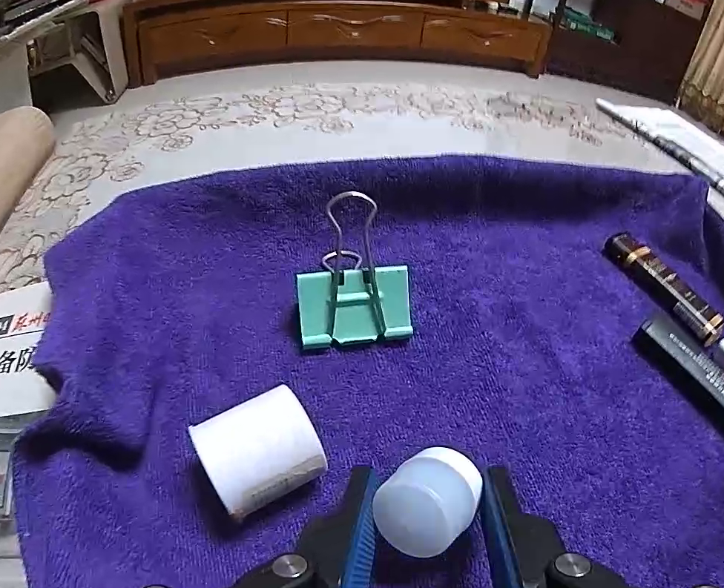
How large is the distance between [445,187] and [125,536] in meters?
0.194

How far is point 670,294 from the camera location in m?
0.192

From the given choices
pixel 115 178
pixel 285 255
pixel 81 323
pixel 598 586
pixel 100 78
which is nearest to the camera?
pixel 598 586

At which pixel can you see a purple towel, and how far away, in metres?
(510, 265), 0.207 metres

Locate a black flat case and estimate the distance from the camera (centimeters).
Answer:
(703,380), 15.1 centimeters

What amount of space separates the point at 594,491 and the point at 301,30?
1933 millimetres

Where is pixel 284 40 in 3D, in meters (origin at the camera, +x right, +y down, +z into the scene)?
(-0.347, -1.049, 1.658)

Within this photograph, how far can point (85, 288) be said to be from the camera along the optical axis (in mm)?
144

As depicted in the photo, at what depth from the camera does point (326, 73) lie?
165.6cm

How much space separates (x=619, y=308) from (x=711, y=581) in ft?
0.432

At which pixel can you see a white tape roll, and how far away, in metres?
[258,446], 0.111 metres

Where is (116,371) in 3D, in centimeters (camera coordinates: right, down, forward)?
(-8.1, 2.2, 13.3)

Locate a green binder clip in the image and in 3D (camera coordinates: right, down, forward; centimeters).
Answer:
[354,309], at (-0.3, 0.6, 16.6)

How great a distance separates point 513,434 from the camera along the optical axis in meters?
0.143

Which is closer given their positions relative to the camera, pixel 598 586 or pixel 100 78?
pixel 598 586

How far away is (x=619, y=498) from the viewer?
12.5 cm

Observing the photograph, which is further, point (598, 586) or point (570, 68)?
point (570, 68)

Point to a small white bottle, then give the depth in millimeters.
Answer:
[429,502], 96 millimeters

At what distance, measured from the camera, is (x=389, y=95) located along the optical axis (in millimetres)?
376

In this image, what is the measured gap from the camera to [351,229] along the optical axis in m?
0.211

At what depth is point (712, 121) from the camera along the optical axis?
1.948 meters

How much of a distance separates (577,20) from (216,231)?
7.951 feet
